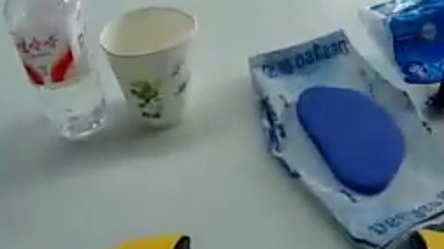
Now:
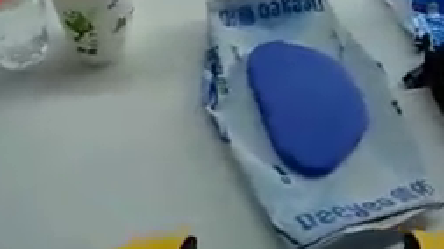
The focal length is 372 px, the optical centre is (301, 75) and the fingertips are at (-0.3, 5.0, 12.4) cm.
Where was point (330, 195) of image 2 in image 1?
[391, 205]
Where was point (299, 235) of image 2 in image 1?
[376, 240]
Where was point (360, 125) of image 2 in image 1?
[400, 146]
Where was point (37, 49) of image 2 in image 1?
[97, 118]
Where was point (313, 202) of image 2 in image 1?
[379, 213]
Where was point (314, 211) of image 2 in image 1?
[382, 219]
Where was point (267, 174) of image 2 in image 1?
[337, 197]
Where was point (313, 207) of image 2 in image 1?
[380, 217]
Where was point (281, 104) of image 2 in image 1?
[333, 139]
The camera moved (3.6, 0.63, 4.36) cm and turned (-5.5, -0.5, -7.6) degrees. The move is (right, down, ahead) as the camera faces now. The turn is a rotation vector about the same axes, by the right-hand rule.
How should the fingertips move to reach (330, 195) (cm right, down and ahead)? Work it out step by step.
In image 1: (391, 205)
Lens distortion: too large to triangulate
Depth ≈ 20.5 cm
Right of the camera ≈ 1.7 cm
Down from the camera ≈ 6.9 cm
Offset = (right, down, depth) − fingertips = (1.7, 6.9, 20.5) − (-0.3, 5.0, 12.4) = (2.0, 1.9, 8.1) cm
Would the fingertips close on that exact spot? no
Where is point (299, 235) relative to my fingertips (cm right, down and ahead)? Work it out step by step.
In image 1: (376, 240)
Lens distortion: too large to triangulate
Depth ≈ 17.1 cm
Right of the camera ≈ -0.1 cm
Down from the camera ≈ 7.9 cm
Offset = (right, down, depth) − fingertips = (-0.1, 7.9, 17.1) − (-0.3, 5.0, 12.4) = (0.2, 2.9, 4.7) cm
Would the fingertips close on that exact spot? no
